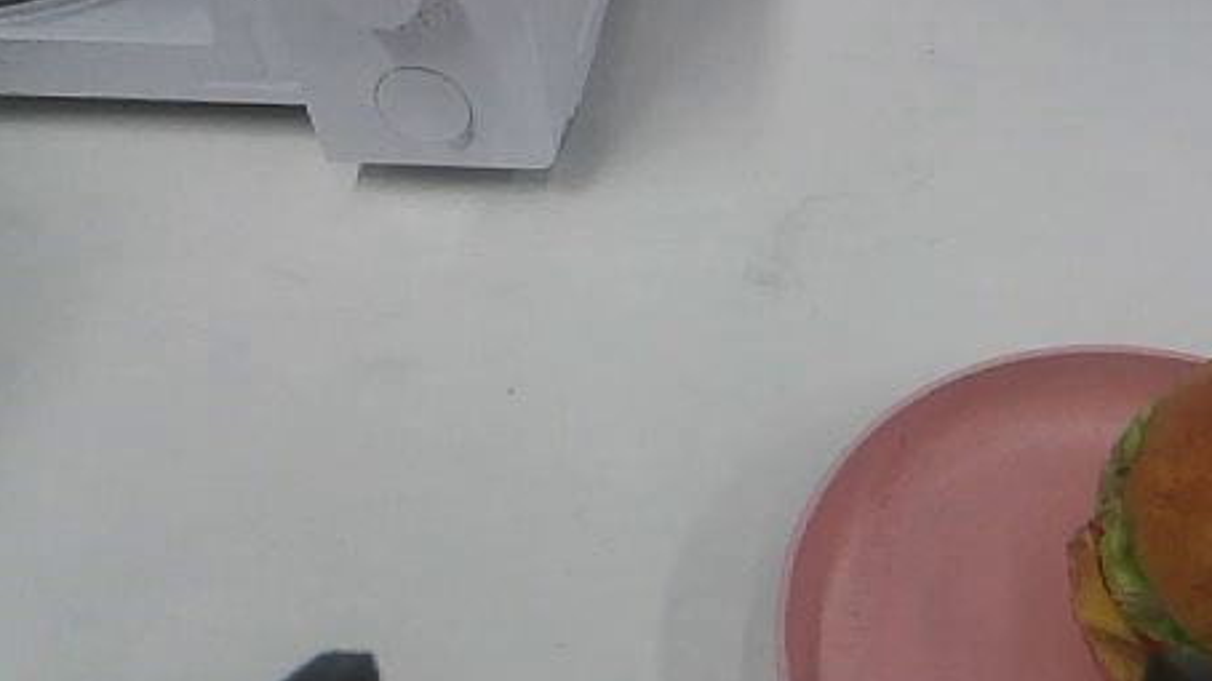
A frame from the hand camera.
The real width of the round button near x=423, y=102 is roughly 0.04 m.
